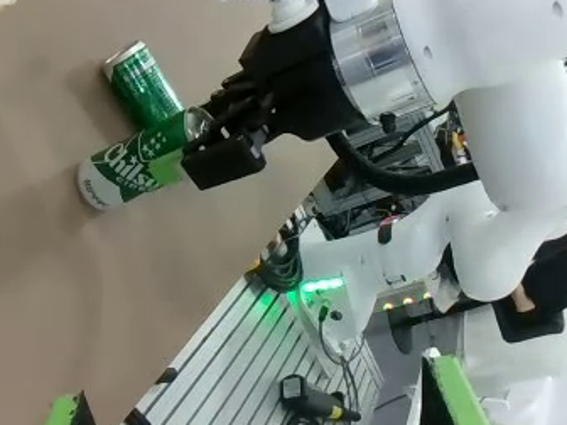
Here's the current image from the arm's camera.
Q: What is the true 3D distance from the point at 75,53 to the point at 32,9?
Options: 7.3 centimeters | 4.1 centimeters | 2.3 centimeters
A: 7.3 centimeters
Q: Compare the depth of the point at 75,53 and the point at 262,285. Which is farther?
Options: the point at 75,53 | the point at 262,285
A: the point at 262,285
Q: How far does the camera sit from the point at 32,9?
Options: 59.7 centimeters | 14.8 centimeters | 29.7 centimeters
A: 59.7 centimeters
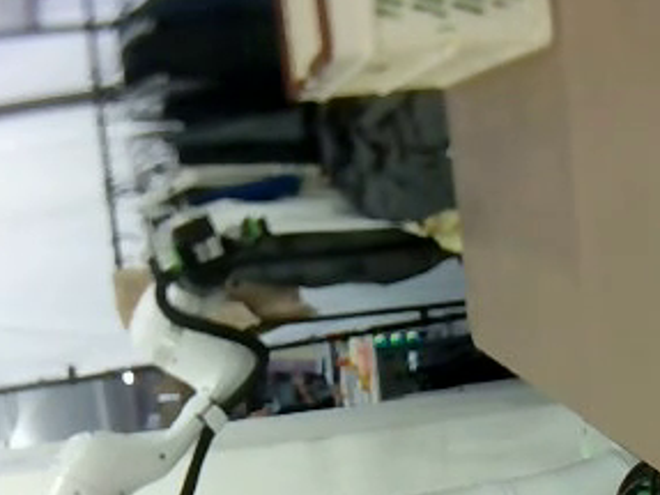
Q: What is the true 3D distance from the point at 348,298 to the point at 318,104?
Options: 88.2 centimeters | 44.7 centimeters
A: 44.7 centimeters
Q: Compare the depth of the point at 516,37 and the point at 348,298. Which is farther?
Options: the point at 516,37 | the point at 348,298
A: the point at 348,298
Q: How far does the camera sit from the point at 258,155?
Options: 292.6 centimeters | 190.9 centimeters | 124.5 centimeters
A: 190.9 centimeters
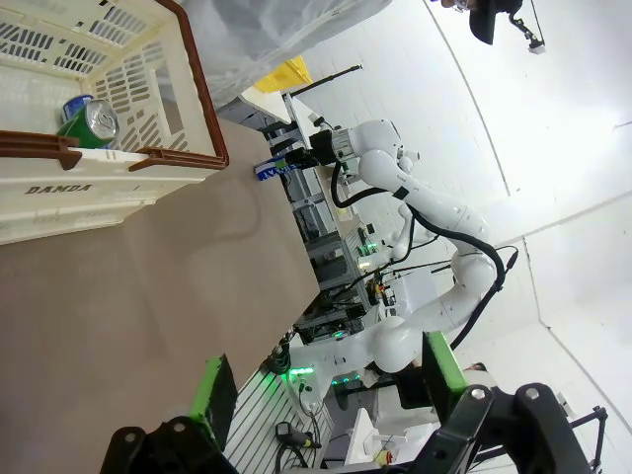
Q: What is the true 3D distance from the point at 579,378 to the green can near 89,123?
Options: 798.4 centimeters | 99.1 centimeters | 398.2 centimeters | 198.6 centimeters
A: 398.2 centimeters
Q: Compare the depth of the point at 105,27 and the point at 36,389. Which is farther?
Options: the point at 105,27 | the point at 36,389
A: the point at 105,27
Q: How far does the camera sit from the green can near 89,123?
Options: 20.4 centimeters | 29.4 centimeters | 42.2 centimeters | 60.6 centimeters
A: 29.4 centimeters
